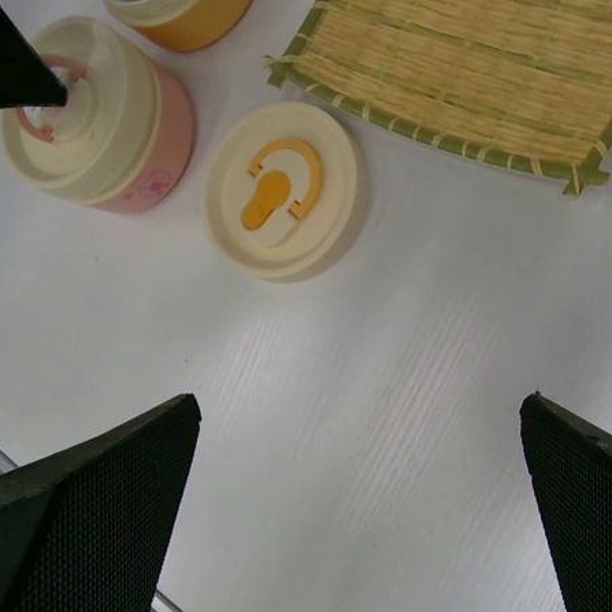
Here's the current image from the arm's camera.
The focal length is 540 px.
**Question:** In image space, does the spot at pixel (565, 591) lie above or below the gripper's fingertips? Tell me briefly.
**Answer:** The spot at pixel (565, 591) appears below the gripper's fingertips in the image.

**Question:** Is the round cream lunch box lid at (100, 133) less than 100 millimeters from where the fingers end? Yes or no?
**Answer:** No

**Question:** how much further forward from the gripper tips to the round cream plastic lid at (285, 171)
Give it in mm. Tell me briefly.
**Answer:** About 218 millimeters, forward only.

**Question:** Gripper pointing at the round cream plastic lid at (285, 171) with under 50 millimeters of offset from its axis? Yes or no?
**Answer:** No

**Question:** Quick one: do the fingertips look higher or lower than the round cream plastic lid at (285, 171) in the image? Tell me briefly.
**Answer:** In the image, the fingertips appear lower than the round cream plastic lid at (285, 171).

